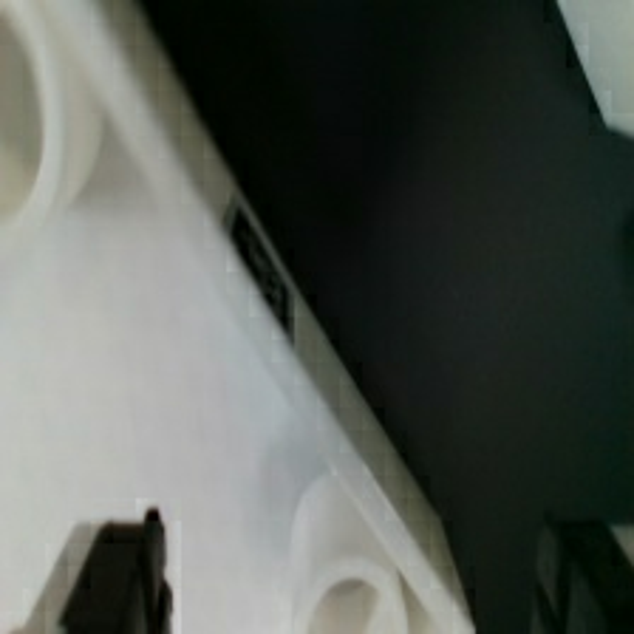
Find the distance between the round corner socket at (355, 601) and the camera.
14.1 centimetres
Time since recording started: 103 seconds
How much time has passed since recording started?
103 seconds have passed since recording started.
What's the camera depth reading for the spot at (612, 106)?
12.7 centimetres
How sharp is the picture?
Blurry and low in detail
Where along the depth axis is the spot at (420, 261), counting from the camera?
13.6 centimetres
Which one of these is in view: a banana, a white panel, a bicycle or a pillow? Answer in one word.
Panel
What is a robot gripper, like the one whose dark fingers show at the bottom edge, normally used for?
It is used to grasp and hold objects so they can be moved.
Pick the farther one: the spot at (383, 63) or the spot at (539, 488).
the spot at (539, 488)
